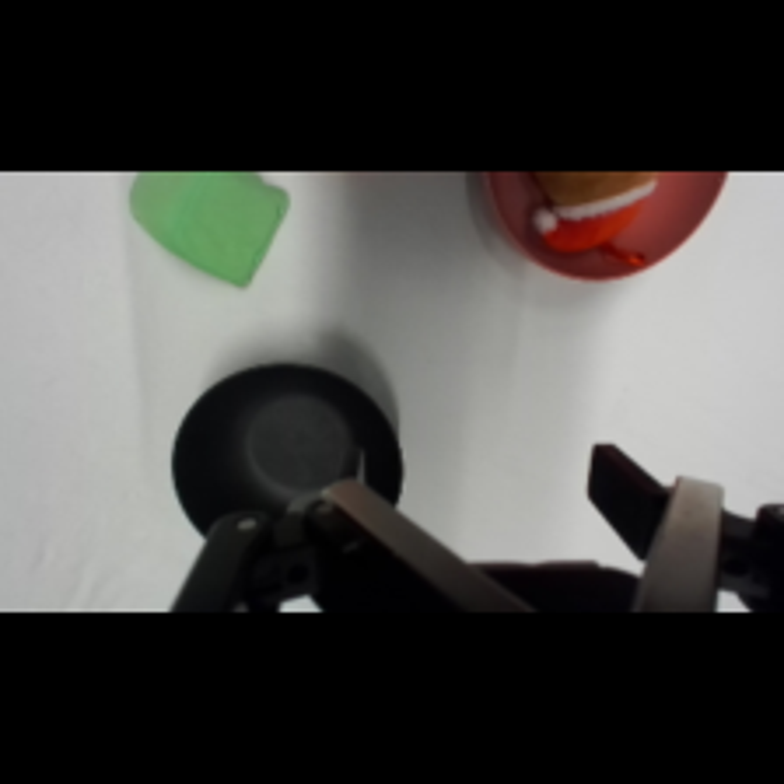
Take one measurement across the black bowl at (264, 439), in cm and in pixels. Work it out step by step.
Real size ≈ 16.5 cm
Edges: (175, 460), (389, 425)
Apparent size = sqrt((389 - 175)^2 + (460 - 425)^2) = 217 px
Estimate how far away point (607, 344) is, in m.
0.382
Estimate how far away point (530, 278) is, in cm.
36.2
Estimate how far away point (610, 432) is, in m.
0.405
